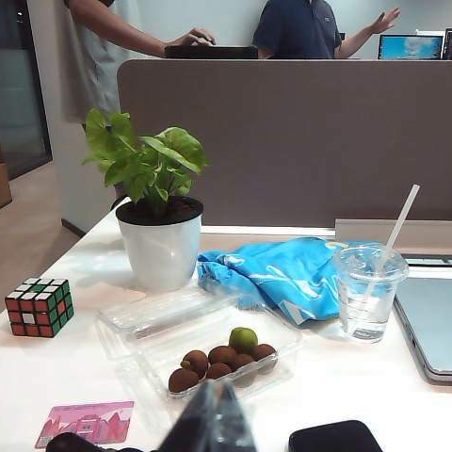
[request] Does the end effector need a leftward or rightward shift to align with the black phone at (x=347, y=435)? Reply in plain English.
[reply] The side of the gripper that the black phone at (x=347, y=435) is on is the right.
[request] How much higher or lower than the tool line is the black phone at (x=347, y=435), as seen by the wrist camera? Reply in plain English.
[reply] Looking through the wrist camera, the vertical separation between the gripper's forward line and the black phone at (x=347, y=435) is 295 mm down.
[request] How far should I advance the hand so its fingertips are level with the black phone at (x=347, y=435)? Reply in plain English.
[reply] Looking down the gripper's axis, the fingertips are behind the black phone at (x=347, y=435) by 199 mm.
